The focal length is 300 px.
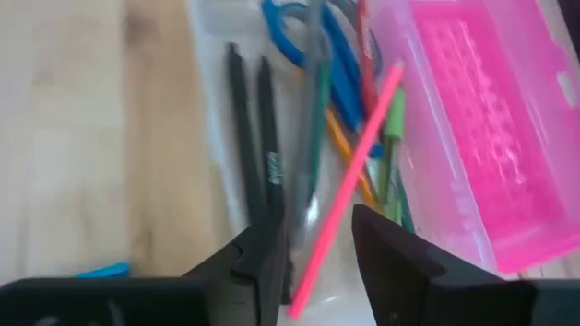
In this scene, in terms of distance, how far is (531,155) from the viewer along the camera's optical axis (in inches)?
9.38

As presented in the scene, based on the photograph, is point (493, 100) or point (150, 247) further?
point (493, 100)

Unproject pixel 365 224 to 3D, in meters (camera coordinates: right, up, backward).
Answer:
(0.023, -0.018, -0.090)

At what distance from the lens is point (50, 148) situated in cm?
15.2

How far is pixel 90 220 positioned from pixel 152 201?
30 millimetres

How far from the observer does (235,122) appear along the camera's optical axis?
17.6 cm

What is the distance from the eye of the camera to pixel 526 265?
18.2 centimetres

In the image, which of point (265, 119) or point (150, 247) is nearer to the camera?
point (150, 247)

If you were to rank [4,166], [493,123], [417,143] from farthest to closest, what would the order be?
[493,123] > [417,143] > [4,166]

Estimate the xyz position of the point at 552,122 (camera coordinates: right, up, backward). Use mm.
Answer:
(208, 33, -234)

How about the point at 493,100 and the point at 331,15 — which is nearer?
the point at 331,15

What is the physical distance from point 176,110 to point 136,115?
2.1 cm

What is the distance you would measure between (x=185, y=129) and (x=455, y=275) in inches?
6.01

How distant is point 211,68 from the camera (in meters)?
0.184

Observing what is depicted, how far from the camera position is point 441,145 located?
176 millimetres

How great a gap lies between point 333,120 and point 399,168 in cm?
5.3

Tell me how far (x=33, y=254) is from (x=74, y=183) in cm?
3.6

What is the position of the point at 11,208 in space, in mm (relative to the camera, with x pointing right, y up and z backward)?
(-132, -22, -141)

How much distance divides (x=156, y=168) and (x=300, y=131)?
85 millimetres

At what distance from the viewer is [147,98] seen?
0.170m

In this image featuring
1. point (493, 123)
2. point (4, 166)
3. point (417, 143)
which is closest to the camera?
point (4, 166)

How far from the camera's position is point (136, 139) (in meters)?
0.164

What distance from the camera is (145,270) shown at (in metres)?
0.151
